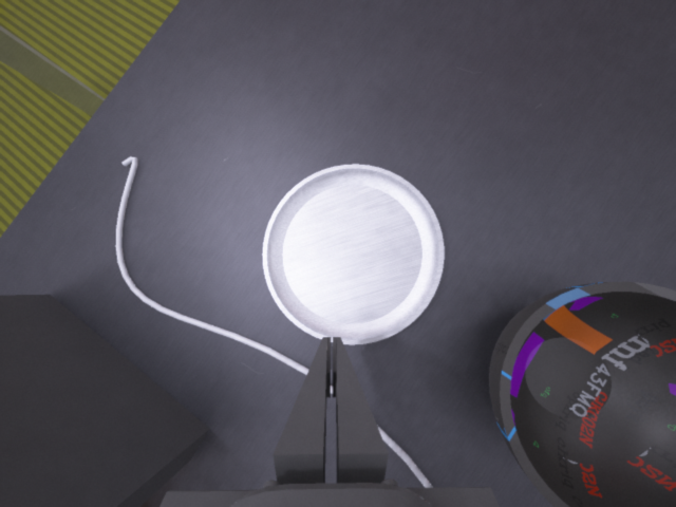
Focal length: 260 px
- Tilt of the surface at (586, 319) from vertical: 50°
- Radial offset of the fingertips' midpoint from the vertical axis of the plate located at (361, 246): 61 millimeters
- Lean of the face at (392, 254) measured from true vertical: 90°
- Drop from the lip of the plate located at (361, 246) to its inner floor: 8 millimeters
